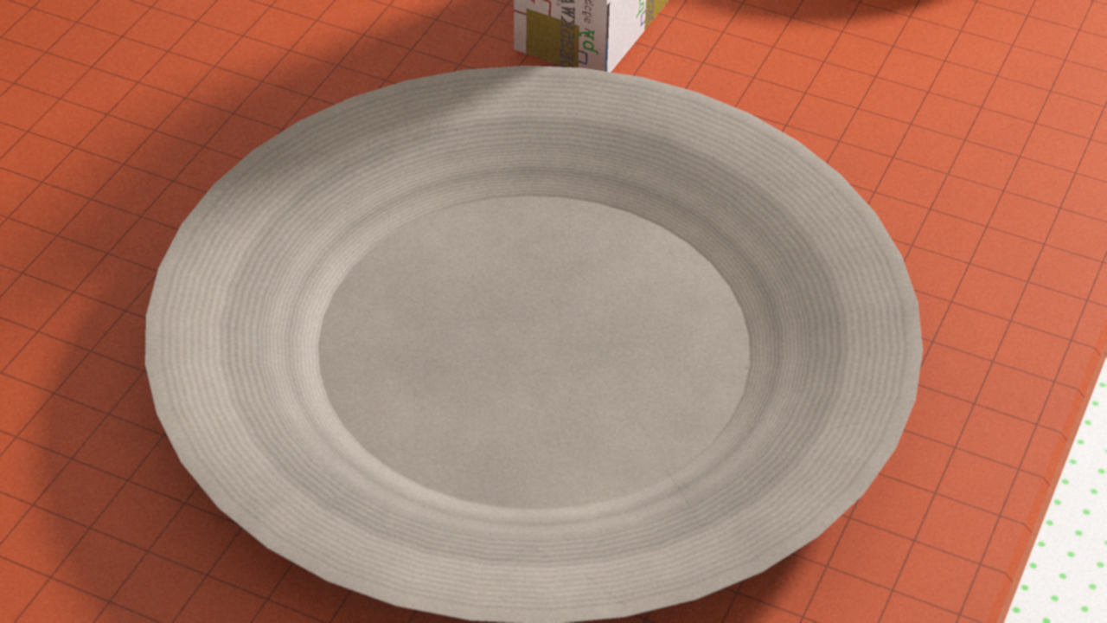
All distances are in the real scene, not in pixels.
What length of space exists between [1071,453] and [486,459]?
36.56 inches

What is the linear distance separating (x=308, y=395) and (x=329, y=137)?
0.084 m

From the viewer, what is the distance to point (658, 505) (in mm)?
466

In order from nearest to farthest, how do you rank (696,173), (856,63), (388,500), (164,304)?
(388,500) → (164,304) → (696,173) → (856,63)

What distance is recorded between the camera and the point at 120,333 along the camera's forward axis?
1.682ft

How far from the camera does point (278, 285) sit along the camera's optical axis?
1.680 feet

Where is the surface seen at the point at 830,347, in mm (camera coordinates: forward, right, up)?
(497, 66, -9)

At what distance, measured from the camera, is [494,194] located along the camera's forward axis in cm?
54.3

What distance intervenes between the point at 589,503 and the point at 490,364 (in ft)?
0.159

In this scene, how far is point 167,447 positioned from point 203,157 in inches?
4.03

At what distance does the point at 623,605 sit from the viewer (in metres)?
0.438

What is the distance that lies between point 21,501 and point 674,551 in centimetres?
14.9

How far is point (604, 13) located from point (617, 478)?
0.489 ft

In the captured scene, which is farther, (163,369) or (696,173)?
(696,173)

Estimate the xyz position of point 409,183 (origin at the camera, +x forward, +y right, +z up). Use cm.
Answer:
(54.1, -3.7, 3.3)

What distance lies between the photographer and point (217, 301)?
503 millimetres

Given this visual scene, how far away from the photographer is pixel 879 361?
49.0 cm

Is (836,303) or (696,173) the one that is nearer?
(836,303)

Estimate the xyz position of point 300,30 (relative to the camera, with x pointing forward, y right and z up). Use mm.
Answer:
(598, -72, 80)

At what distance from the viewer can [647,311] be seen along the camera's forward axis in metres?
0.515

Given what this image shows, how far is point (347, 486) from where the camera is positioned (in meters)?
0.467

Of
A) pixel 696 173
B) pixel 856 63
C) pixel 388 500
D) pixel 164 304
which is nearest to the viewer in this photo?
pixel 388 500

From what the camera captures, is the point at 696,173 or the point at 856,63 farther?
the point at 856,63
